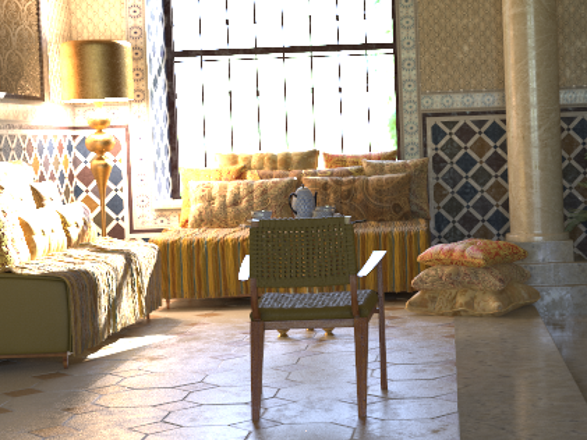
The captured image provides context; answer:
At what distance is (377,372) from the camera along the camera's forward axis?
8.84m

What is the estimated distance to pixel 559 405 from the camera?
24.4ft

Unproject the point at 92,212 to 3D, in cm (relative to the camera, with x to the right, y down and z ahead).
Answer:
(-225, -9, 1424)

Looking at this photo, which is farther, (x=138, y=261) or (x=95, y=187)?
(x=95, y=187)

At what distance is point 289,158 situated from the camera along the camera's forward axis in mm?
13686

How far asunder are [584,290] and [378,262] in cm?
511

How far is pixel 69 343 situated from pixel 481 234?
5.65 metres

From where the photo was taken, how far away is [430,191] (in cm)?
1375

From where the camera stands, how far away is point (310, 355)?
31.8ft

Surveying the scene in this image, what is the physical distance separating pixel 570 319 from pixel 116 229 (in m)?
5.27

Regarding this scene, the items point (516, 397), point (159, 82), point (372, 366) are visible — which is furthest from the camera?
point (159, 82)

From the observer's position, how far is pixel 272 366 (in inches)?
366

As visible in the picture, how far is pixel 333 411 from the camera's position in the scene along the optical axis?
7.64 m

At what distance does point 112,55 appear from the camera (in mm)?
13021

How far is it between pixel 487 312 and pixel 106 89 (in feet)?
15.3

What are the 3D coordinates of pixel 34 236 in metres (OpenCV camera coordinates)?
(-2.11, 0.13, 10.43)

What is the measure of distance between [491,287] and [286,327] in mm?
4023

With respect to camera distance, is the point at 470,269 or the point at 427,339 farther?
the point at 470,269

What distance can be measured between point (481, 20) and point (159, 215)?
4.23 m

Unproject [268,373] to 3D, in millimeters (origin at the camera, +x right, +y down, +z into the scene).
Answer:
(-172, 1107, 9009)

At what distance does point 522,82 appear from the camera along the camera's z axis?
41.5 ft

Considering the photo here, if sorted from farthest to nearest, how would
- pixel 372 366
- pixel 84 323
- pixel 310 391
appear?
pixel 84 323 → pixel 372 366 → pixel 310 391

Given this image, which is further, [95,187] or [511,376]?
[95,187]
